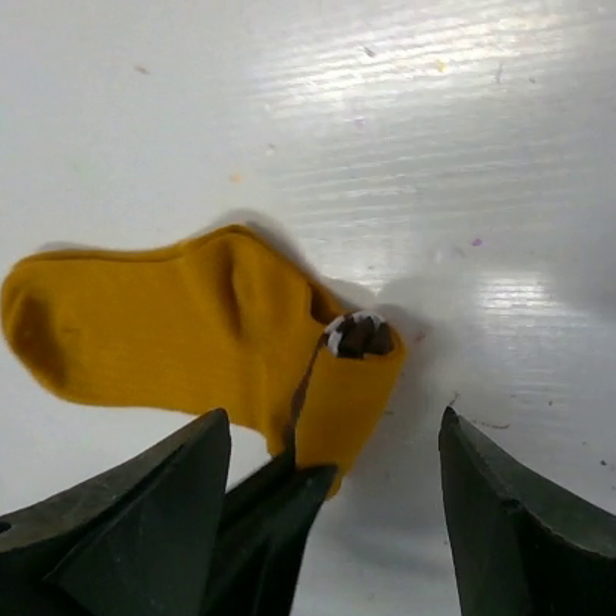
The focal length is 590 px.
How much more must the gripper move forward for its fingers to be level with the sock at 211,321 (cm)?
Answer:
The sock at 211,321: 9.2cm.
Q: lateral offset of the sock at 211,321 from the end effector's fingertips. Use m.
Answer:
It's 0.057m to the left.
